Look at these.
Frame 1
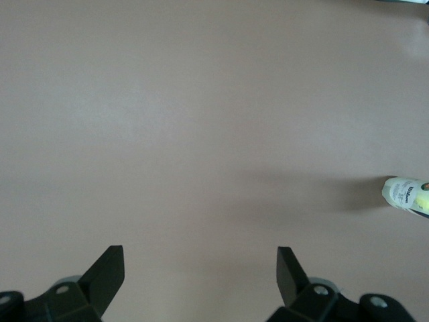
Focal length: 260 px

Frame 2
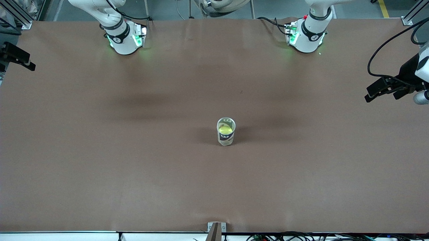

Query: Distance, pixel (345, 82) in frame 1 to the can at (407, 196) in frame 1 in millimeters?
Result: 279 mm
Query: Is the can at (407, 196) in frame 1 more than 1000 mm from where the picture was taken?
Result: no
